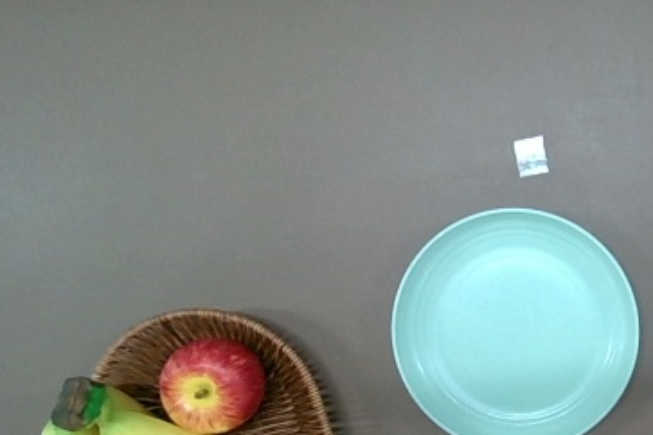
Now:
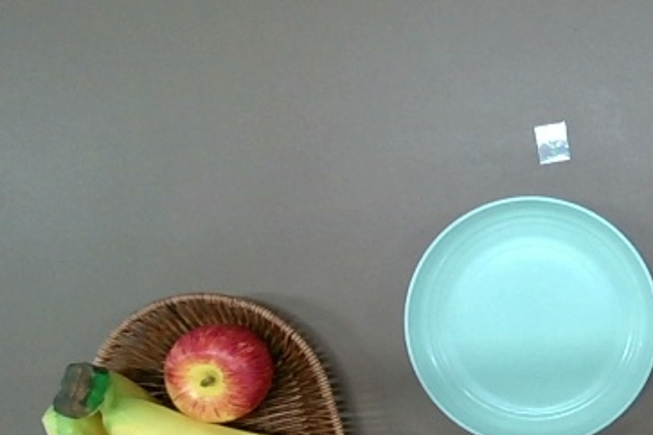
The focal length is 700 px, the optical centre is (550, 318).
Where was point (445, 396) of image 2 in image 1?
[432, 404]
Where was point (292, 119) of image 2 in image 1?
[280, 140]
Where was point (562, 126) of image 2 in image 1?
[539, 140]
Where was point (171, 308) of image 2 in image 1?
[166, 324]
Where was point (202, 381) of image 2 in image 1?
[196, 394]
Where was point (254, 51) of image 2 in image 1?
[243, 75]
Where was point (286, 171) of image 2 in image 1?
[276, 190]
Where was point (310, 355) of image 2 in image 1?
[301, 366]
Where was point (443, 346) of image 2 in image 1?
[430, 355]
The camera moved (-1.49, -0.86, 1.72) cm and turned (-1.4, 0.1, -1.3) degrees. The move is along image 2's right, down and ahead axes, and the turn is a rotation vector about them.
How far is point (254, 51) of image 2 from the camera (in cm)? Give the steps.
Match in image 1: (243, 75)
Lens distortion: small
With the camera's turn undone = (243, 75) rotated by (1.4, -0.1, 1.3) degrees = (245, 48)
Parallax in x = 245 - 254 = -9 px, too small to triangulate
Depth ≈ 54.5 cm
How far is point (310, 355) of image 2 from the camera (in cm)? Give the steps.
Match in image 1: (301, 366)
Lens distortion: small
With the camera's turn undone = (301, 366) rotated by (1.4, -0.1, 1.3) degrees = (299, 343)
Parallax in y = 343 - 355 = -12 px
Pixels from centre = 343 - 318 = 25 px
Depth = (focal length × move down - pixels from centre × move ahead) / parallax = (700 × (-0.86) - 25 × 1.72) / (-12) = (-602 - 43) / (-12) = -645 / (-12) = 53.8 cm
